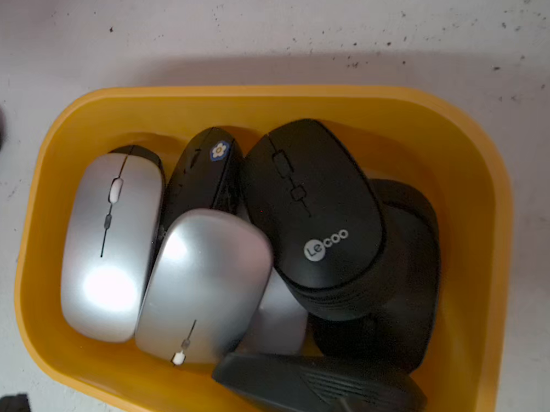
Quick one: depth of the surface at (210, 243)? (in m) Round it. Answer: 0.18 m
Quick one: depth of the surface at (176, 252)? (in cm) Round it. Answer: 18 cm
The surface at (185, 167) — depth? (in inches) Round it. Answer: 9 in
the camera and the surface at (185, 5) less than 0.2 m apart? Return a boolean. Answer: False
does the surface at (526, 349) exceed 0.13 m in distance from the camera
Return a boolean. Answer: True
